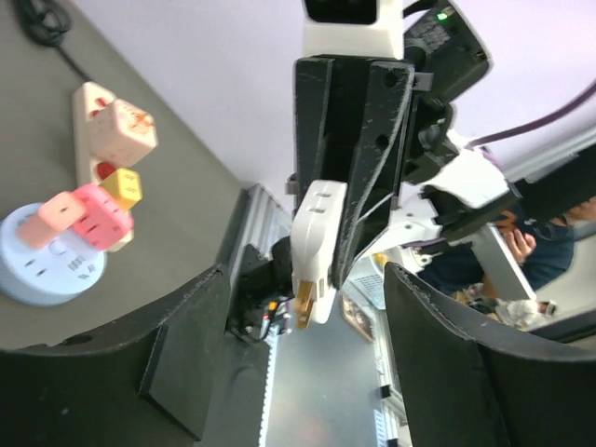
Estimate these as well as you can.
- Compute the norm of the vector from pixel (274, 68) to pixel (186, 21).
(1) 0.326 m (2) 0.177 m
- 2
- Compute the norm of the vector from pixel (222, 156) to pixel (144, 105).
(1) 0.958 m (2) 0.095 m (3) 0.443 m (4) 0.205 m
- 4
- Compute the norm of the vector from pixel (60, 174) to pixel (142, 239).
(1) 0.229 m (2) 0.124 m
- 2
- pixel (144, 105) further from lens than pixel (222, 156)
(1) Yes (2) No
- 2
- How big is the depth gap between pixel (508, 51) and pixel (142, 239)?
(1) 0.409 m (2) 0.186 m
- 2
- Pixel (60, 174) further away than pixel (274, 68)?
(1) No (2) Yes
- 1
